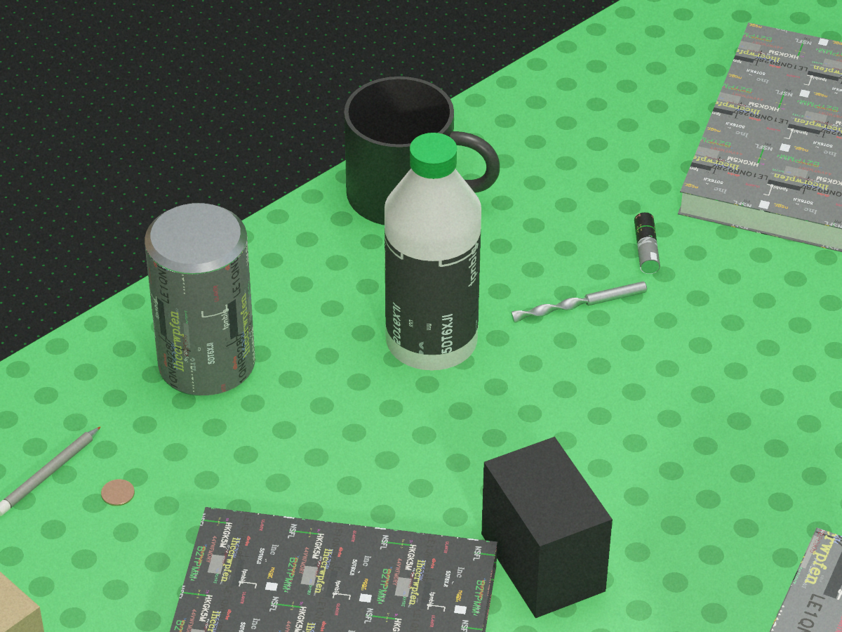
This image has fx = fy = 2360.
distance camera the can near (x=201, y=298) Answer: Approximately 1.51 m
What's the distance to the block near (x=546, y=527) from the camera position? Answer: Approximately 1.41 m
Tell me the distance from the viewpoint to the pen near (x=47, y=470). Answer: Approximately 1.53 m
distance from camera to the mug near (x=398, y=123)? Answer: Approximately 1.73 m
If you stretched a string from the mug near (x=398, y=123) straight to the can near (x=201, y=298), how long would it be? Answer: Approximately 0.28 m
